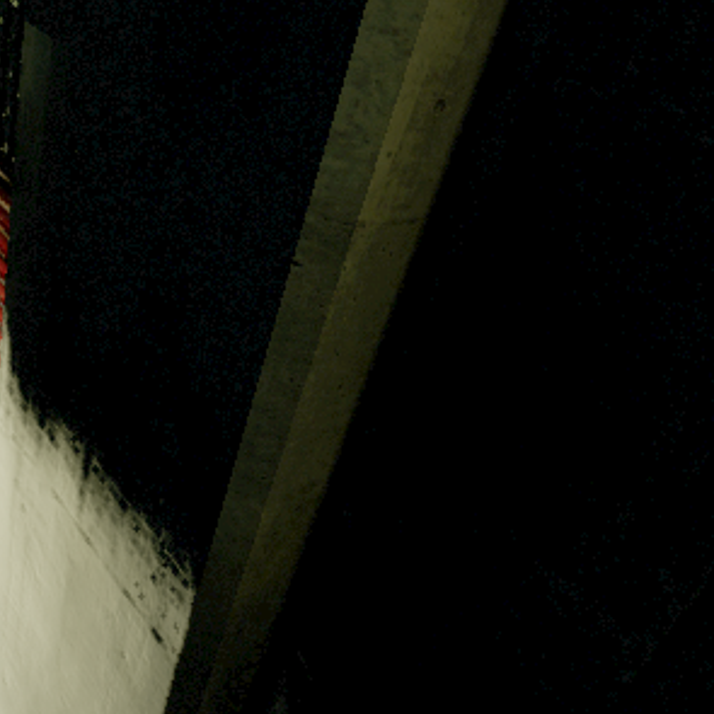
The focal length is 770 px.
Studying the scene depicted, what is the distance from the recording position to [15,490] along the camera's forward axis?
1980 mm

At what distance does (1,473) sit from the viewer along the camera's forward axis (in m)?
2.03

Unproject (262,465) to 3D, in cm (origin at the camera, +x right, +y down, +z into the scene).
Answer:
(-16, 18, 129)

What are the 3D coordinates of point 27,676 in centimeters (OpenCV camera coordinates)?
(-98, 95, 216)

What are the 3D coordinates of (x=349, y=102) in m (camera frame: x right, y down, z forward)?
(-0.02, -0.32, 1.00)

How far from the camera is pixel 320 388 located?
125 centimetres

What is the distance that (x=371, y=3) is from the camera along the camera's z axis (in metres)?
0.95

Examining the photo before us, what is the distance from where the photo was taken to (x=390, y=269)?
1.21 meters

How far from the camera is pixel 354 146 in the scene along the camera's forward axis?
3.38 feet

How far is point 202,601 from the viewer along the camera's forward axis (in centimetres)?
145

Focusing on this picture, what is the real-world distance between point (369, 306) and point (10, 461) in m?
1.26

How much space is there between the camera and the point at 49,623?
1.97 metres

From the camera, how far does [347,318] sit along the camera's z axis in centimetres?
119
